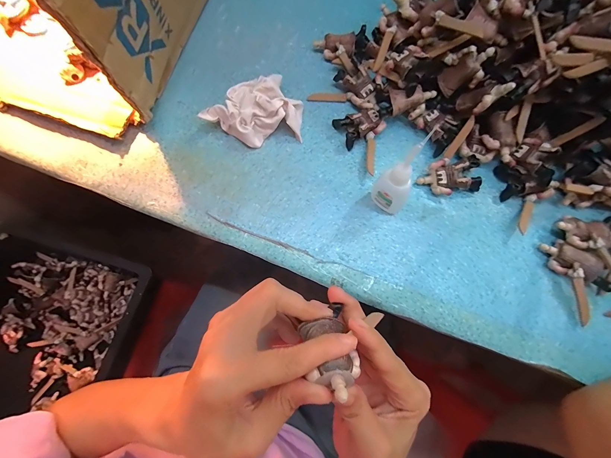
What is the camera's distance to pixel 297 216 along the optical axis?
0.892 feet

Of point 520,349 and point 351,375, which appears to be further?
point 520,349

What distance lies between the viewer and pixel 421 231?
268 mm

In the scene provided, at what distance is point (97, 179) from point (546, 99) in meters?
0.456

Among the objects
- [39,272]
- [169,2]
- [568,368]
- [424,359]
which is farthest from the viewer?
[424,359]

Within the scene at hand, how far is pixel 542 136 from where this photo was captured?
270 millimetres

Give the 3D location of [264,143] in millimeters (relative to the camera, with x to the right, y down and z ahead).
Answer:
(-45, -94, 289)

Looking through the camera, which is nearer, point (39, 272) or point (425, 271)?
point (425, 271)

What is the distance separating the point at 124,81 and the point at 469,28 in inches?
12.60

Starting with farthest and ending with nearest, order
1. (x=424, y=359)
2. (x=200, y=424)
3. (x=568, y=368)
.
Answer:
(x=424, y=359), (x=568, y=368), (x=200, y=424)

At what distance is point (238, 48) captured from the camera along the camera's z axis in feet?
1.049

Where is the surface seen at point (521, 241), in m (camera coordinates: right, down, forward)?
(0.219, 0.013, 0.266)

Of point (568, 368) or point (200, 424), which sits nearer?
point (200, 424)

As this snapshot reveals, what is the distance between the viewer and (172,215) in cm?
27.0

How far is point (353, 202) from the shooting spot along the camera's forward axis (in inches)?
10.91

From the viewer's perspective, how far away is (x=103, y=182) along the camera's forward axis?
27.6 cm

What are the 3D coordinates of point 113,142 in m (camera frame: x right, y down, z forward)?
(-0.208, -0.094, 0.285)

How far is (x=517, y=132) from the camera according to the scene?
0.261 metres

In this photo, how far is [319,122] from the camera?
0.298 m

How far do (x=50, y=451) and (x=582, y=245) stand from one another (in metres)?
0.498

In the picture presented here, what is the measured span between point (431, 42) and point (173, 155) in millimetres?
298

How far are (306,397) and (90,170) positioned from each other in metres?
0.312

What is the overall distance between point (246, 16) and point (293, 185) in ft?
0.775
